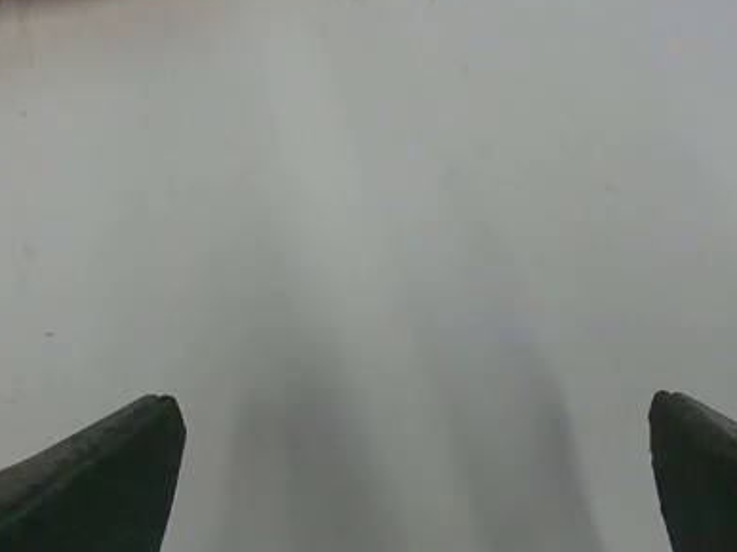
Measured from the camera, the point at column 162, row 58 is 22.4 cm away.
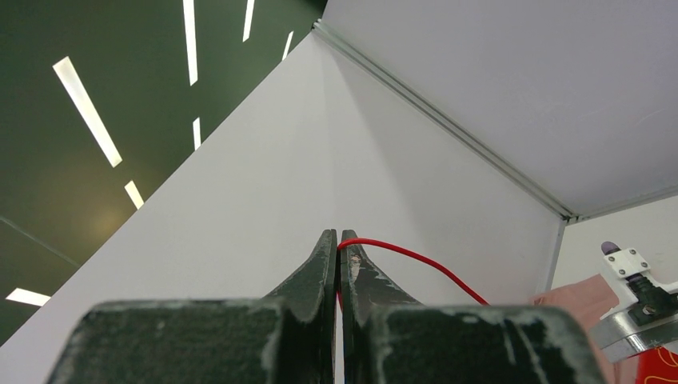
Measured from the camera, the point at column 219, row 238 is 72.0 cm away.
